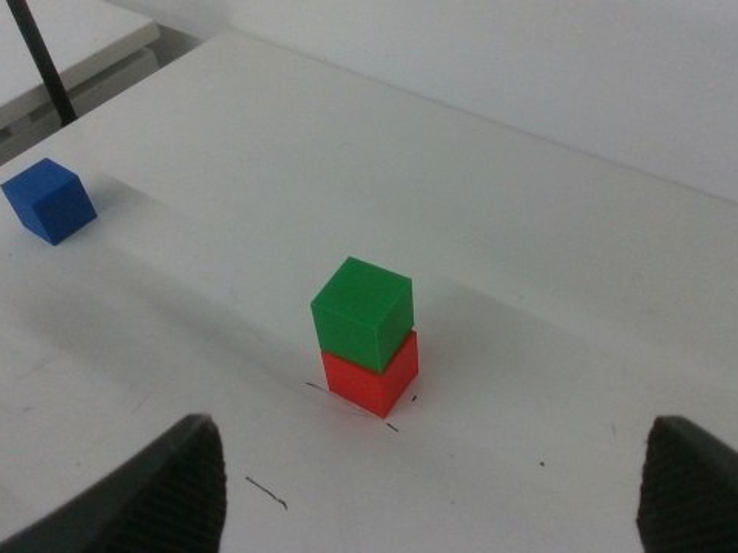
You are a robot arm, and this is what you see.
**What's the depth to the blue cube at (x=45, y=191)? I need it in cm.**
60.8 centimeters.

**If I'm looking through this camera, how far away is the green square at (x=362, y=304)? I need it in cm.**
45.5 centimeters.

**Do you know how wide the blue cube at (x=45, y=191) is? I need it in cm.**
6.1 centimeters.

